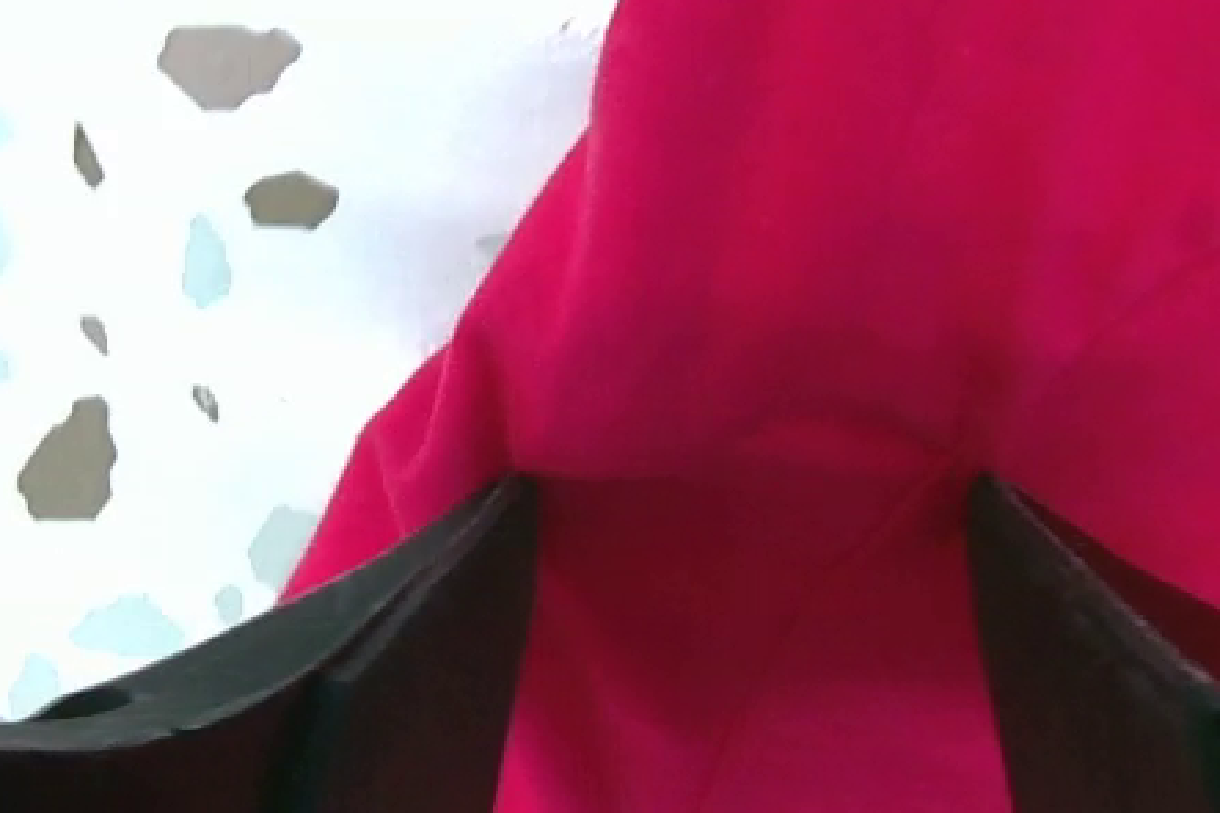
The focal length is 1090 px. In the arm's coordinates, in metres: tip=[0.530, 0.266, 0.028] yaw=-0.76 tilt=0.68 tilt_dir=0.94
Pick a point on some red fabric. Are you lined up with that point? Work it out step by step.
Red fabric: pixel (1100, 122)
Going straight down, the gripper lands at: (747, 497)
Error right in the image ≈ 0.043 m
Error up in the image ≈ 0.049 m
Image right, in the arm's axes = (cos(yaw), sin(yaw)) = (cos(-0.76), sin(-0.76)) = (0.725, -0.689)
Image up, in the arm's axes = (-sin(yaw), cos(yaw)) = (0.689, 0.725)
Move = error right * image right + error up * image up = 0.043 * (0.725, -0.689) + 0.049 * (0.689, 0.725) = (0.065, 0.006) m
Goal = tip + move = (0.530, 0.266) + (0.065, 0.006) = (0.595, 0.272) m
Distance to move = sqrt(0.065^2 + 0.006^2) = 0.065 m
Lined up (within 0.02 m)? 0.065 >= 0.02, so no
